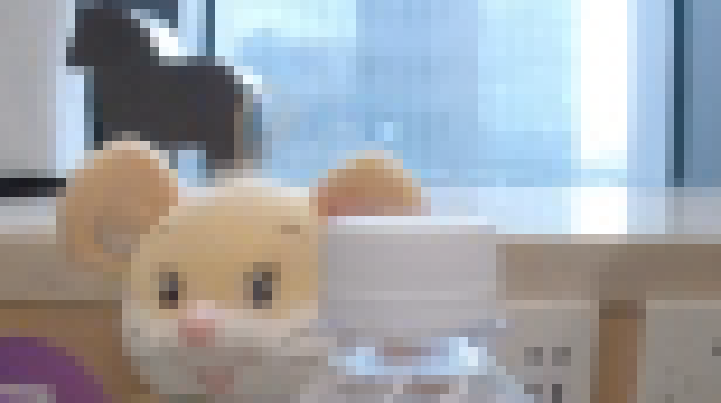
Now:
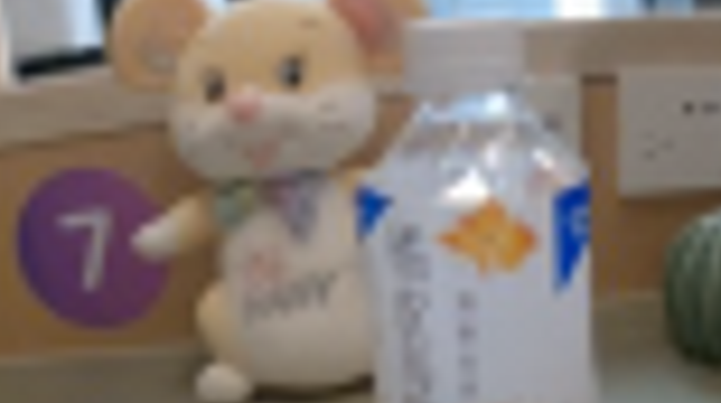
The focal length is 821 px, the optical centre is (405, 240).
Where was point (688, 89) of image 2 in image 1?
[720, 325]
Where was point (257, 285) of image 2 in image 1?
out of view
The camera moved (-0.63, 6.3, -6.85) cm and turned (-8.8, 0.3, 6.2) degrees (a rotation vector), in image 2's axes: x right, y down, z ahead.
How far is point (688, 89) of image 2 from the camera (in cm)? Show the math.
In image 1: (720, 325)
Lens distortion: too large to triangulate
Depth ≈ 55.1 cm
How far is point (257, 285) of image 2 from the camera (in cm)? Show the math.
In image 1: out of view, so can't triangulate
Depth ≈ 46.5 cm
